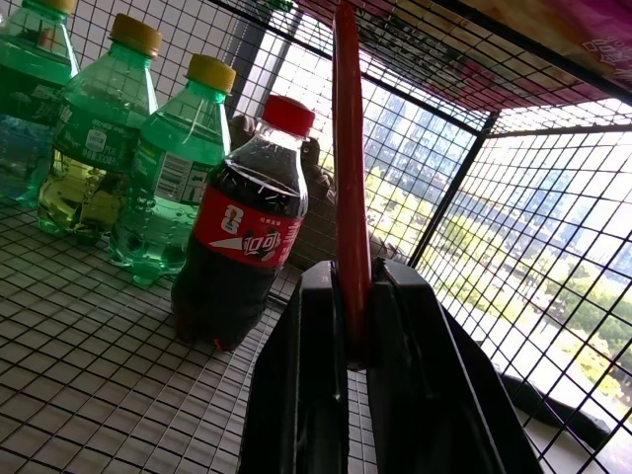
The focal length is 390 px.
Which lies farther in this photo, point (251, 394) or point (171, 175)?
point (171, 175)

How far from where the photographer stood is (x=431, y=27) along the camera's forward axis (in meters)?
0.162

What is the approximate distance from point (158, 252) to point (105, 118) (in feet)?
0.316

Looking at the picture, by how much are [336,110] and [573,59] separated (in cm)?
9.0

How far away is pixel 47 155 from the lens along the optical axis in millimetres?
280

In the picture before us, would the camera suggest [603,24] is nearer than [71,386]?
Yes

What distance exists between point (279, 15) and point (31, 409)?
0.294 m

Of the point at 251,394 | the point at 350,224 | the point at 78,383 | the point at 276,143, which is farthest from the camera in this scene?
the point at 276,143

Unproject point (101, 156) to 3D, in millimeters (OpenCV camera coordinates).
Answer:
(-140, -54, 263)

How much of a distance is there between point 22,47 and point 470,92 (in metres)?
0.293

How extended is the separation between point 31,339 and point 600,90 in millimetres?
269

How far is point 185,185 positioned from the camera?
25.9 cm

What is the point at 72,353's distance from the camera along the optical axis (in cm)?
20.0

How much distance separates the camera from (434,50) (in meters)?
0.192

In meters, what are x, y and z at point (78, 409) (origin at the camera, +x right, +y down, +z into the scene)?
(-0.102, 0.077, 0.172)

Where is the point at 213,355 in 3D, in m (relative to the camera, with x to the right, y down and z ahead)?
(-0.060, 0.076, 0.248)

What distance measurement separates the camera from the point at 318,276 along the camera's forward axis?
3.33 inches

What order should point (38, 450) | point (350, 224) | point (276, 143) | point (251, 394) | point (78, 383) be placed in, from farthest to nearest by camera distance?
point (276, 143) → point (78, 383) → point (38, 450) → point (350, 224) → point (251, 394)

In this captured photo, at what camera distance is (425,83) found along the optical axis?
271mm

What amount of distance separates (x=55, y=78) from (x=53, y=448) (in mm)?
239

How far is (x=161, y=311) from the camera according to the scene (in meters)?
0.266

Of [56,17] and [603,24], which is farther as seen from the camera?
[56,17]

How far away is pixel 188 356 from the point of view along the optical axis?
0.775 feet
